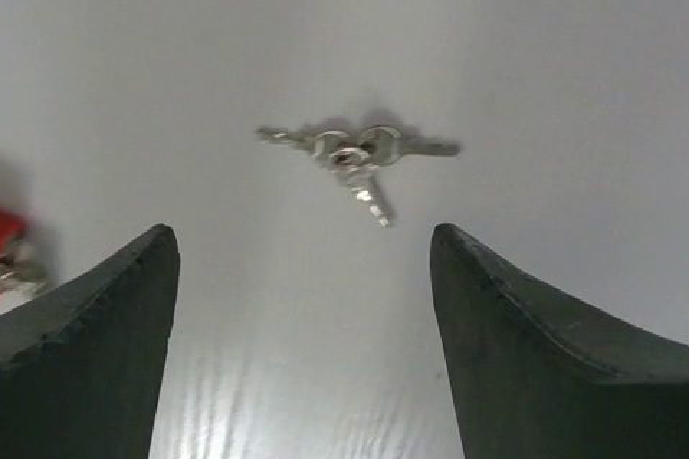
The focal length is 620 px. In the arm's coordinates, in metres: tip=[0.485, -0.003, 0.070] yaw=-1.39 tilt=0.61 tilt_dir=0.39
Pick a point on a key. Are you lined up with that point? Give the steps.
Key: at (390, 146)
Going straight down, the gripper lands at: (329, 165)
Gap right in the image ≈ 0.020 m
Gap up in the image ≈ 0.007 m
Image right, in the arm's axes = (cos(yaw), sin(yaw)) = (cos(-1.39), sin(-1.39)) = (0.180, -0.984)
Image up, in the arm's axes = (-sin(yaw), cos(yaw)) = (0.984, 0.180)
Move = gap right × image right + gap up × image up = 0.020 × (0.180, -0.984) + 0.007 × (0.984, 0.180) = (0.010, -0.018) m
Target = tip + move = (0.485, -0.003) + (0.010, -0.018) = (0.495, -0.021) m
Distance to move = √(0.010² + (-0.018)²) = 0.021 m
Lined up (within 0.02 m)? 0.021 ≥ 0.02, so no
